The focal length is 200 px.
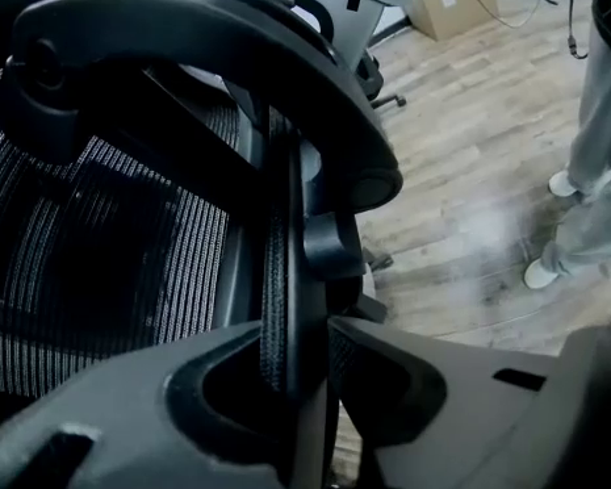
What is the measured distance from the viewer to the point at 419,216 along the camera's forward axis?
0.909 metres

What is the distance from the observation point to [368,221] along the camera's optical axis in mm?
1083

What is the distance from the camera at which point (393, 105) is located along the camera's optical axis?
111.8cm

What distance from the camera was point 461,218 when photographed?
0.779 m

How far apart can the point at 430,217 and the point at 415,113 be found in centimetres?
71.2

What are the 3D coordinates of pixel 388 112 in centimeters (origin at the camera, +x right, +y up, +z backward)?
(58.1, 89.9, -113.4)

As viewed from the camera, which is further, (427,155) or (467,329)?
(427,155)

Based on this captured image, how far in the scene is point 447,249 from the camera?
801mm

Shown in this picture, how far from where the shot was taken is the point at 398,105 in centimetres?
109.2

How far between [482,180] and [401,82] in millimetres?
988

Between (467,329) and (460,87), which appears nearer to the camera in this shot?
(467,329)

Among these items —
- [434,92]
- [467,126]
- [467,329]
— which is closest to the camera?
[467,329]

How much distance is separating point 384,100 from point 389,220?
86.9 centimetres

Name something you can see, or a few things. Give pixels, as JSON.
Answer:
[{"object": "chair backrest", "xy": [76, 230]}]

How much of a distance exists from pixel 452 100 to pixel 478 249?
2.984 ft

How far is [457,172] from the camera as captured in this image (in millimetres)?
814

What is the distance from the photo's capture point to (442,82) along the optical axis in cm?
90.8

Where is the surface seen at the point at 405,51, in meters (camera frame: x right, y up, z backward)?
(0.872, 1.605, -1.125)
